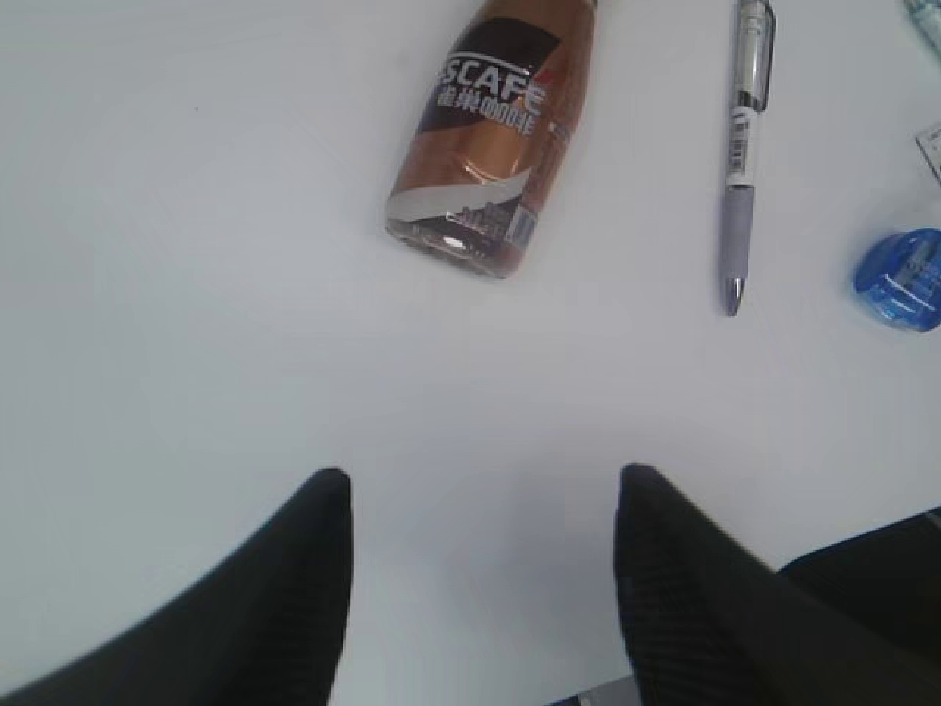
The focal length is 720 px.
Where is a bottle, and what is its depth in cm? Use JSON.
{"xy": [472, 187], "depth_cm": 25.9}
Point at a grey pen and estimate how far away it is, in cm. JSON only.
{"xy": [756, 28], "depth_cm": 31.1}
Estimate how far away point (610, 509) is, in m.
0.319
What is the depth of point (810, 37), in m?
0.319
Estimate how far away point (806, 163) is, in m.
0.320
